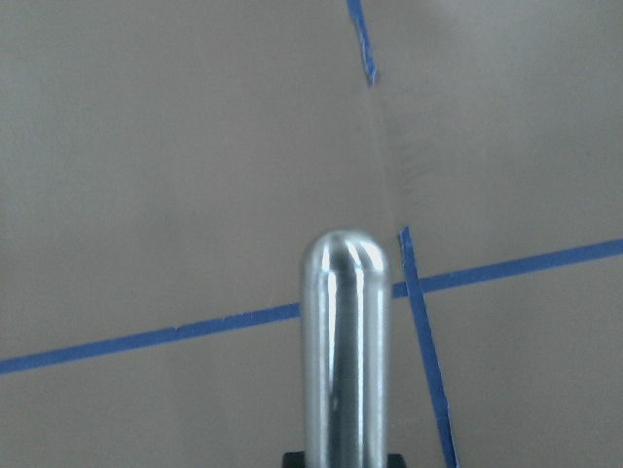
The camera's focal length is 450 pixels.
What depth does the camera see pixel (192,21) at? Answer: Measured from the camera, pixel (192,21) is 14.1 in away.
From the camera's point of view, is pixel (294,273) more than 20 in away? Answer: No.
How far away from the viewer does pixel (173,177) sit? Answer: In camera coordinates, pixel (173,177) has a depth of 13.3 in.
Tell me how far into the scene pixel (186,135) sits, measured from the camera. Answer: Relative to the camera, pixel (186,135) sits at a depth of 13.5 in.
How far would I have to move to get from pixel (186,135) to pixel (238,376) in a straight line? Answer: distance from pixel (186,135) to pixel (238,376) is roughly 7.1 in
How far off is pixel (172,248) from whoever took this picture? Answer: Along the camera's viewing axis, pixel (172,248) is 12.9 in out.
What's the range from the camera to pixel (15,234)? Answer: In this image, the depth of pixel (15,234) is roughly 13.5 in.
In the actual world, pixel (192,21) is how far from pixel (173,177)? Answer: Straight-line distance, pixel (192,21) to pixel (173,177): 5.1 in.
